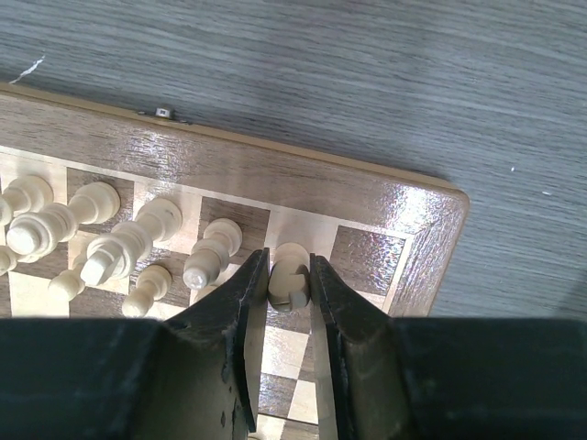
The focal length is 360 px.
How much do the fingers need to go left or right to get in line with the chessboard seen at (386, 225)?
4.3 cm right.
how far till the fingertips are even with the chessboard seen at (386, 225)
About 1.7 cm along the axis.
